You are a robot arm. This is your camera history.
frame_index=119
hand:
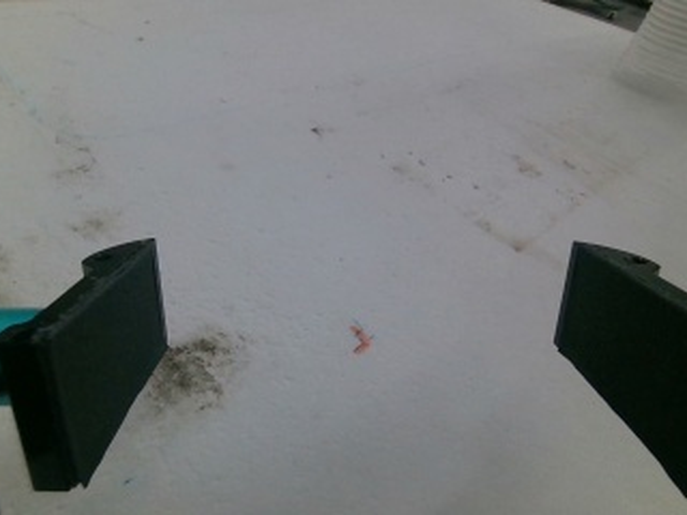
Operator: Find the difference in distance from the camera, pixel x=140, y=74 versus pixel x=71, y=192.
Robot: Roughly 3.4 inches
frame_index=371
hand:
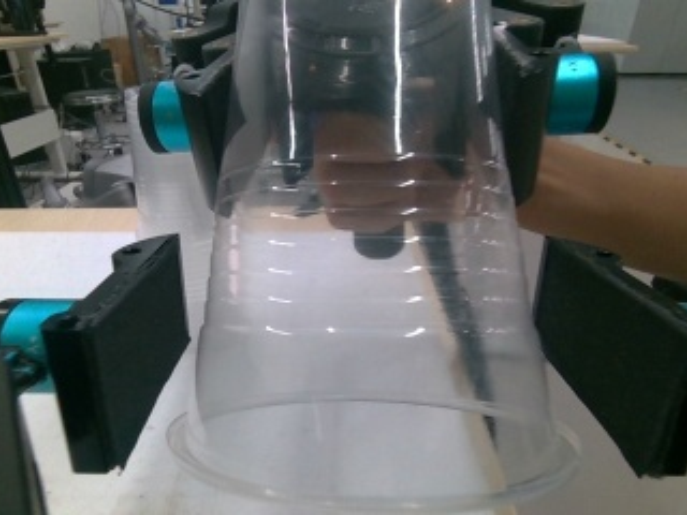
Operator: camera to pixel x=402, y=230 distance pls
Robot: Roughly 3.1 inches
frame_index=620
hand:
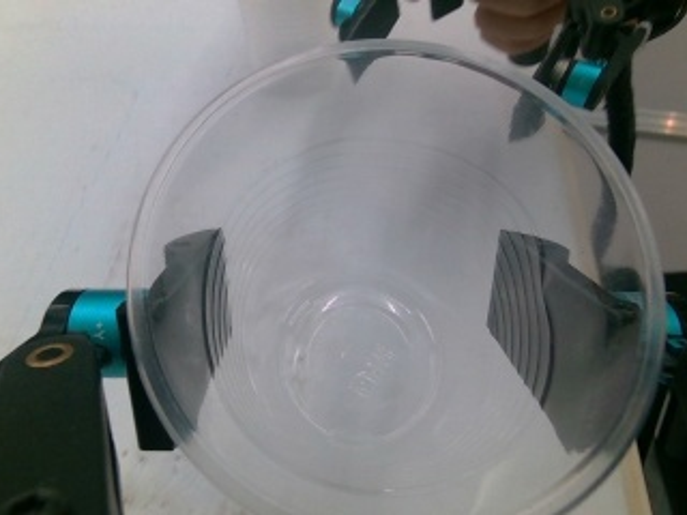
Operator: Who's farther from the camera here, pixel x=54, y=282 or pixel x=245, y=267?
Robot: Pixel x=54, y=282
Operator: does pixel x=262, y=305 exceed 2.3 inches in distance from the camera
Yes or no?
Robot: Yes
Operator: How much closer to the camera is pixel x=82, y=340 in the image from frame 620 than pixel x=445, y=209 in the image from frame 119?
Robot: 5.9 inches
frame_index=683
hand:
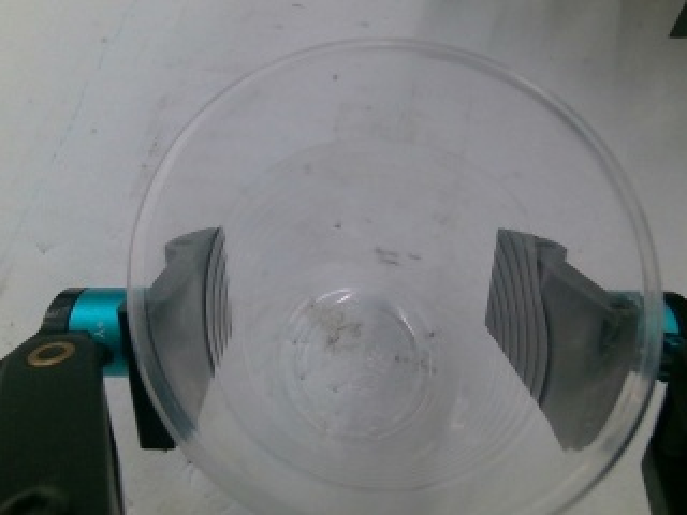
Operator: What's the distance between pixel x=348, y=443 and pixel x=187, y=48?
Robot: Roughly 6.9 inches
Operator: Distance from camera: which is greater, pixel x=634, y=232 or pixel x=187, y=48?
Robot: Pixel x=187, y=48
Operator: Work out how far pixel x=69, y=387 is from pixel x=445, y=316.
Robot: Roughly 4.6 inches
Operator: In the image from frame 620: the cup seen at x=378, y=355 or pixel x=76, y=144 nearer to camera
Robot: The cup seen at x=378, y=355
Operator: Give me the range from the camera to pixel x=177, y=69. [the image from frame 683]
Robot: Roughly 7.7 inches
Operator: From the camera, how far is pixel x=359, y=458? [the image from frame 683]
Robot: Roughly 5.0 inches
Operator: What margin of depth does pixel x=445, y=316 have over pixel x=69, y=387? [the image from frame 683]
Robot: Roughly 3.7 inches
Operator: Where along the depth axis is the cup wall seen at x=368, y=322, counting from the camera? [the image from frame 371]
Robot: Roughly 3.0 inches
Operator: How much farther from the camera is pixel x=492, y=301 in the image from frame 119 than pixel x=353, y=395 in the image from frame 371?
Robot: 4.1 inches
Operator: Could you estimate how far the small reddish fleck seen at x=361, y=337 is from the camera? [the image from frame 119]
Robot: Roughly 6.1 inches
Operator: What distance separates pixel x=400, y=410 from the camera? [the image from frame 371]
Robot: Roughly 3.0 inches
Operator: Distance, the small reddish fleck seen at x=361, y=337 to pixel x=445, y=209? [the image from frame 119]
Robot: Roughly 3.6 inches
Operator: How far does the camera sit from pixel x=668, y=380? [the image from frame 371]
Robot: Roughly 2.8 inches
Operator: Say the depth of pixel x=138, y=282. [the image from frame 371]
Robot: Roughly 3.2 inches
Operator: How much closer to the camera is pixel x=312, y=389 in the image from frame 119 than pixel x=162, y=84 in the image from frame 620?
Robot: 8.9 inches
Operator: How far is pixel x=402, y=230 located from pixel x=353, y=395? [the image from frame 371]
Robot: Roughly 1.1 inches
